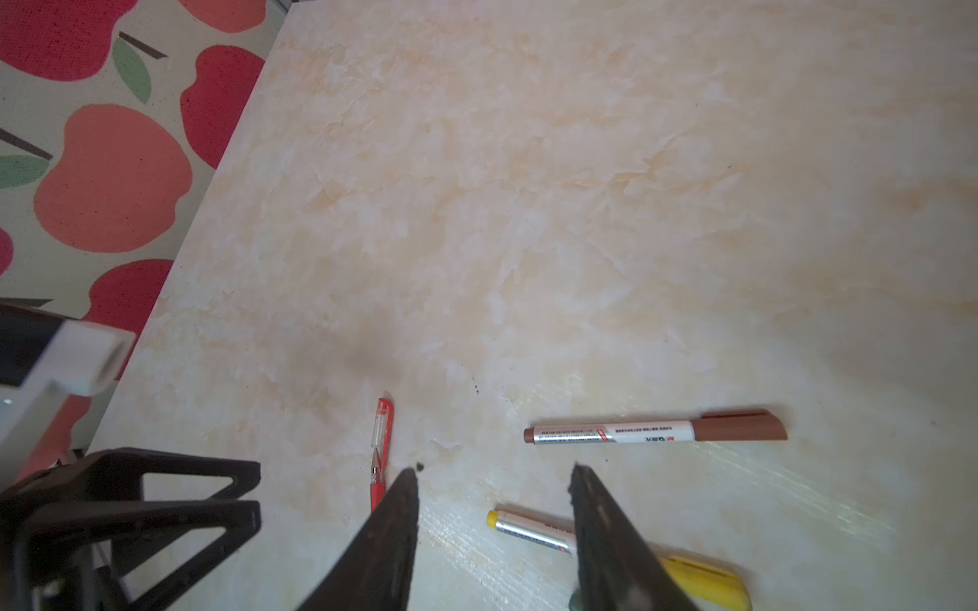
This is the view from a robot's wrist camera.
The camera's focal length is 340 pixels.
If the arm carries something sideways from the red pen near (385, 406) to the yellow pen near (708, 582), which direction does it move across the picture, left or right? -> Right
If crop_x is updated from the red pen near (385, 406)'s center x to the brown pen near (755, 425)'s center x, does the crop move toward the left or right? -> Right
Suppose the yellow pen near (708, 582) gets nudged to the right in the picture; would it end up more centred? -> No
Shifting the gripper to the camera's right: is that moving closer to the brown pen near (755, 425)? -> Yes
